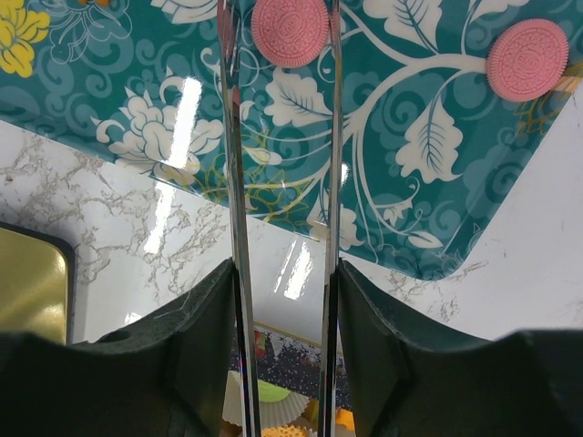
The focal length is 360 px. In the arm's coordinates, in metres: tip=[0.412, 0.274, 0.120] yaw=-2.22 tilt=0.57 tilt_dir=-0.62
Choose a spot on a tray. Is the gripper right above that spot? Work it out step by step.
Tray: pixel (116, 81)
Spot straight below the gripper: (289, 205)
Gap right in the image ≈ -0.107 m
Gap up in the image ≈ 0.082 m
Image right, in the arm's axes = (cos(yaw), sin(yaw)) = (cos(-2.22), sin(-2.22)) = (-0.605, -0.797)
Image up, in the arm's axes = (-sin(yaw), cos(yaw)) = (0.797, -0.605)
Move = gap right × image right + gap up × image up = -0.107 × (-0.605, -0.797) + 0.082 × (0.797, -0.605) = (0.130, 0.036) m
Target = tip + move = (0.412, 0.274) + (0.130, 0.036) = (0.542, 0.310) m
Length of the move = √(0.130² + 0.036²) = 0.135 m
Lined up (within 0.02 m)? 0.135 ≥ 0.02, so no
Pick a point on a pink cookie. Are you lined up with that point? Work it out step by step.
Pink cookie: pixel (526, 59)
Spot straight below the gripper: (289, 205)
Gap right in the image ≈ 0.139 m
Gap up in the image ≈ 0.091 m
Image right, in the arm's axes = (cos(yaw), sin(yaw)) = (cos(-2.22), sin(-2.22)) = (-0.605, -0.797)
Image up, in the arm's axes = (-sin(yaw), cos(yaw)) = (0.797, -0.605)
Move = gap right × image right + gap up × image up = 0.139 × (-0.605, -0.797) + 0.091 × (0.797, -0.605) = (-0.012, -0.166) m
Target = tip + move = (0.412, 0.274) + (-0.012, -0.166) = (0.400, 0.108) m
Length of the move = √((-0.012)² + (-0.166)²) = 0.166 m
Lined up (within 0.02 m)? 0.166 ≥ 0.02, so no
